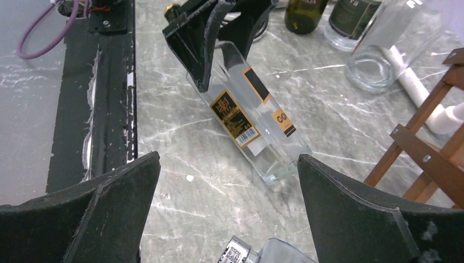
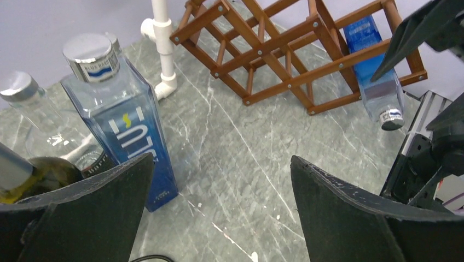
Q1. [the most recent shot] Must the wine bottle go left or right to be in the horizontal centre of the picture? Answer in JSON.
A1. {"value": "right"}

